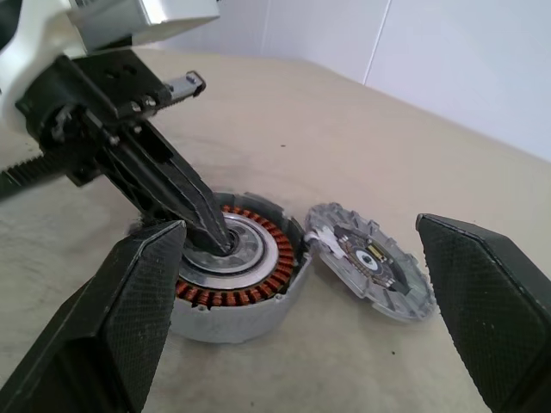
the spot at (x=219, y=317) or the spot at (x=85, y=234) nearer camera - The spot at (x=219, y=317)
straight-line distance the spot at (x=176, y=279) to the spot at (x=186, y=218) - 6.0 cm
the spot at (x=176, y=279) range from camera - 9.5 cm
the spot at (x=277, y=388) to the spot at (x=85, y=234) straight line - 14.0 cm
